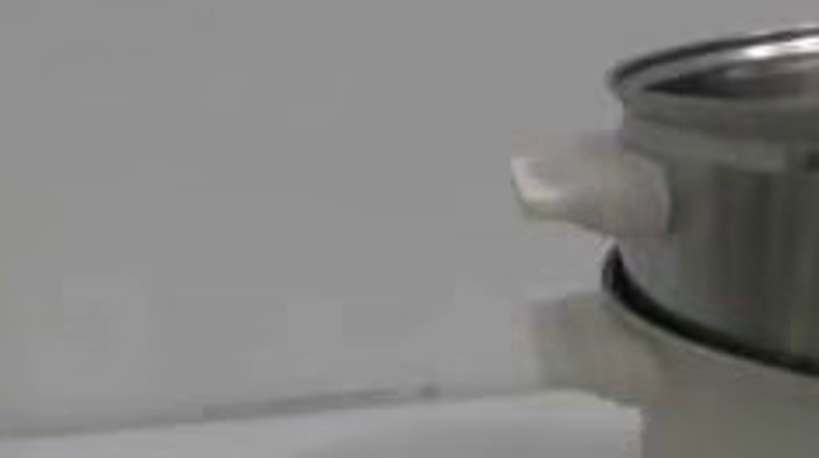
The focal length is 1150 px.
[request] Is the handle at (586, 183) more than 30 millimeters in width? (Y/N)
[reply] Y
